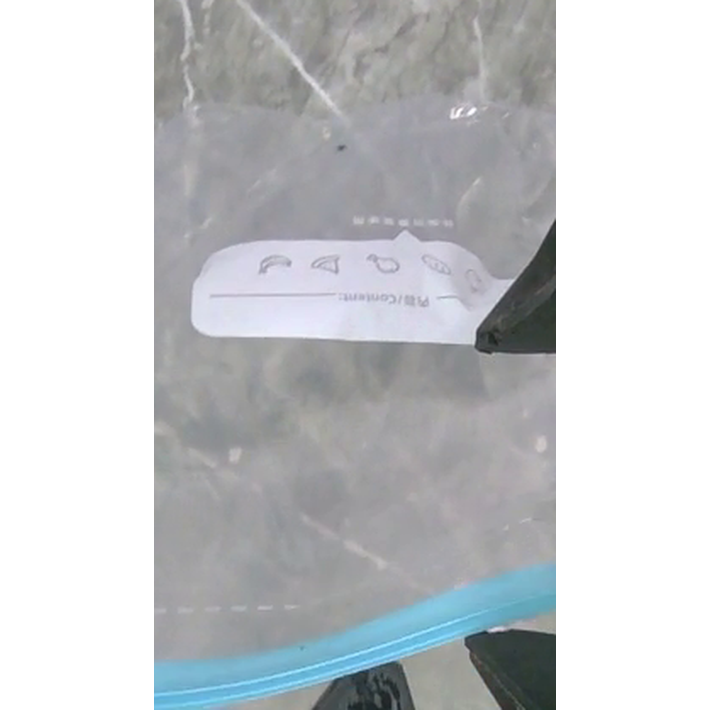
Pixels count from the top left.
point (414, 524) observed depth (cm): 33.0
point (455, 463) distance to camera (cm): 33.6
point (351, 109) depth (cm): 38.4
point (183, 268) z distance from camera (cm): 36.9
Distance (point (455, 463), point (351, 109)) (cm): 18.2
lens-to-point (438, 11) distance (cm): 39.3
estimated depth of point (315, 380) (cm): 35.0
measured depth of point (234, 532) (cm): 33.5
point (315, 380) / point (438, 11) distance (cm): 19.6
